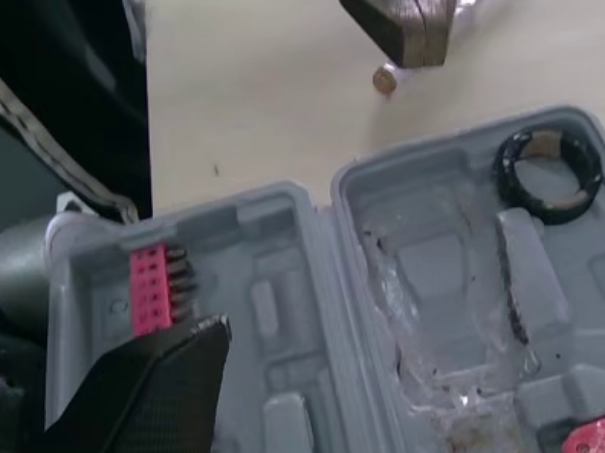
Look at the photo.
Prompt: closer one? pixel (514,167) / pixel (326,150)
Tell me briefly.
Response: Comparing how far pixel (514,167) and pixel (326,150) are from the camera, the nearer is pixel (514,167).

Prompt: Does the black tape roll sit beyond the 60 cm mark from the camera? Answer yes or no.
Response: No.

